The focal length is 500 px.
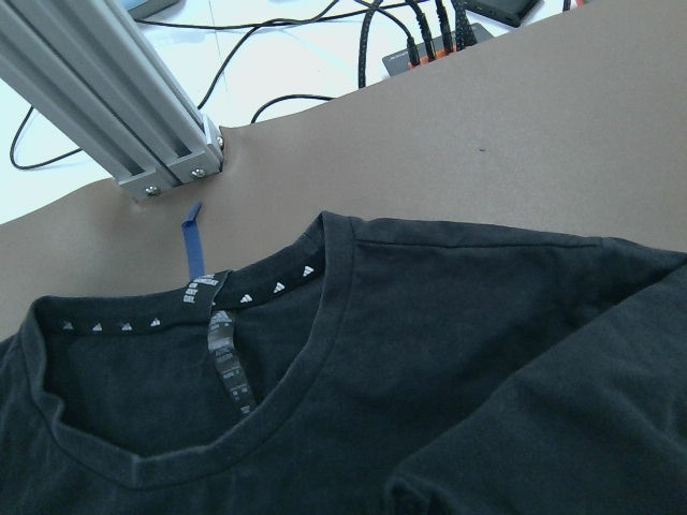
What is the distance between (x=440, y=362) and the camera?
0.796ft

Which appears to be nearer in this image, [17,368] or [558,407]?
[558,407]

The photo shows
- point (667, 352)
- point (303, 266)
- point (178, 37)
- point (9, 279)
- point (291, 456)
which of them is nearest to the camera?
point (667, 352)

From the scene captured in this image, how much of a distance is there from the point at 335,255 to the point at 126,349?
0.439 feet

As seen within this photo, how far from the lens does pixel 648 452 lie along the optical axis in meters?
0.193

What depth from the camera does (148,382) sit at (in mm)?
274

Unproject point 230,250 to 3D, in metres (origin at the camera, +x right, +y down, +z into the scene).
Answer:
(-0.070, -0.003, 0.303)

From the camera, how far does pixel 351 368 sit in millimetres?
250

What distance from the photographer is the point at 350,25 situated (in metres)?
0.513

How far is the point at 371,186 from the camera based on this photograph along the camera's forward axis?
0.981 feet

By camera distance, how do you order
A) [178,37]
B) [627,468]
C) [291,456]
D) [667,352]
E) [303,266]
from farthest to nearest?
1. [178,37]
2. [303,266]
3. [291,456]
4. [667,352]
5. [627,468]

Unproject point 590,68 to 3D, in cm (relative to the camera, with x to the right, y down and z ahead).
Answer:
(14.8, -11.3, 29.8)

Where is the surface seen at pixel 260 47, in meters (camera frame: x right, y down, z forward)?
(-0.090, -0.223, 0.530)

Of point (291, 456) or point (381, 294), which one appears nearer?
point (291, 456)

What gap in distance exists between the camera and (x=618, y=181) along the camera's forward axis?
0.265m

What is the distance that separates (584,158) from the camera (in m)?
0.275

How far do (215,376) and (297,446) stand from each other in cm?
6.1

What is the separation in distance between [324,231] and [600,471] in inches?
6.68

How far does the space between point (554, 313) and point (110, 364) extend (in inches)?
9.49

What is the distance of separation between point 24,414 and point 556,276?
0.295 metres

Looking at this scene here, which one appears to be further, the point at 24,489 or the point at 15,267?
the point at 15,267

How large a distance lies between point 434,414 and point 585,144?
0.172m

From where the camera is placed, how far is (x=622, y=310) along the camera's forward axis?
225mm
